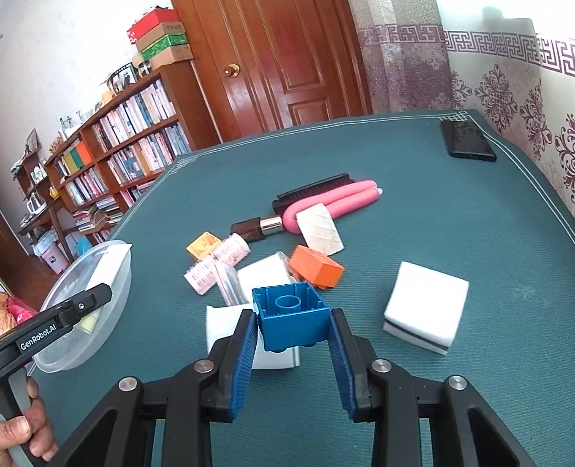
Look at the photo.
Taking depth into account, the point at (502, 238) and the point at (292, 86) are 1138 millimeters apart.
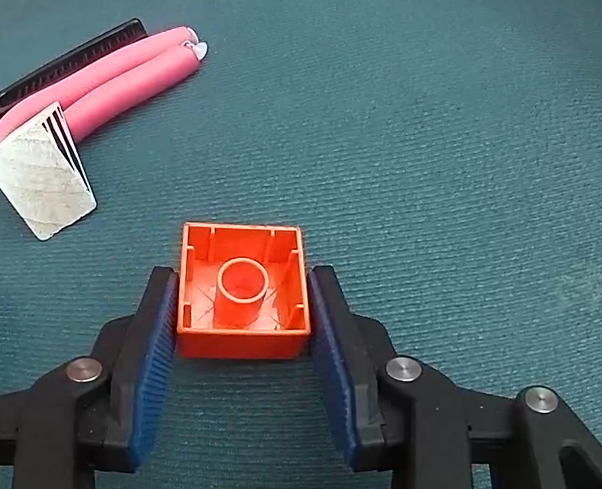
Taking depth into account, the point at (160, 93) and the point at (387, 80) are 105 millimeters apart.
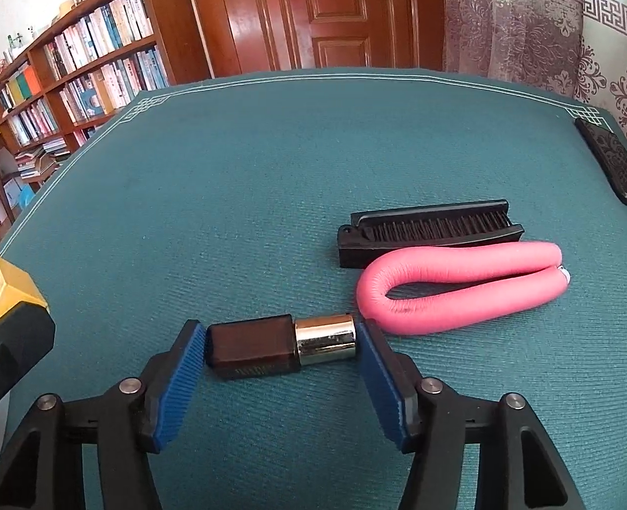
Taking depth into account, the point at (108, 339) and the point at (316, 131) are 217 millimeters apart.
